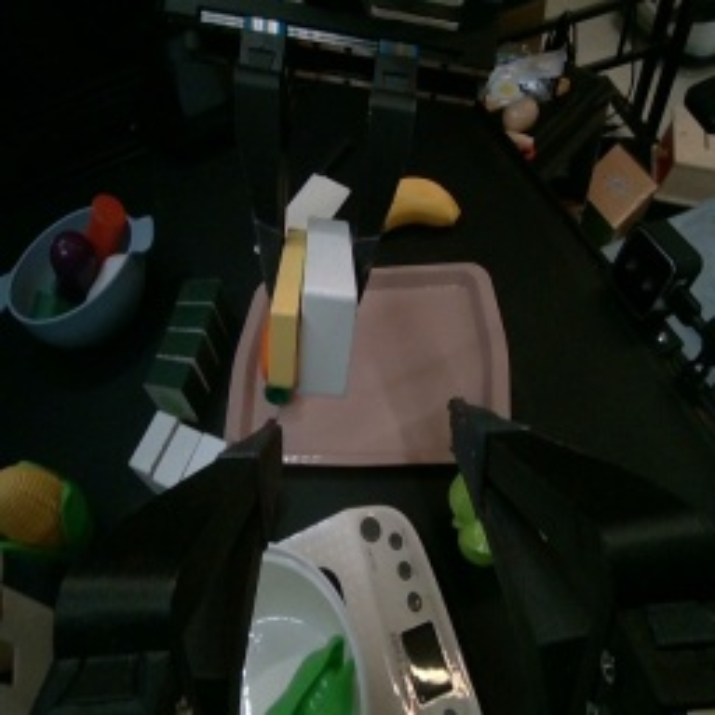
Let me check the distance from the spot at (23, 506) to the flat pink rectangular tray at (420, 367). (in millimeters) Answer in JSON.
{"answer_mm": 277}
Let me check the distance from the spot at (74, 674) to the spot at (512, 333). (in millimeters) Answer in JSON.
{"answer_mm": 340}
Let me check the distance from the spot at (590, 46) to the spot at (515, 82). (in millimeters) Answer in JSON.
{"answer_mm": 984}
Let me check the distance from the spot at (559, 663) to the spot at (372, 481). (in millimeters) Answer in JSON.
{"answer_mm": 216}
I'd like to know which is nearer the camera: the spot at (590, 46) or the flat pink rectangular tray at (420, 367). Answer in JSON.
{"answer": "flat pink rectangular tray at (420, 367)"}
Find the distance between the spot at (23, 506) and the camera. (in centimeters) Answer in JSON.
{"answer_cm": 26.9}
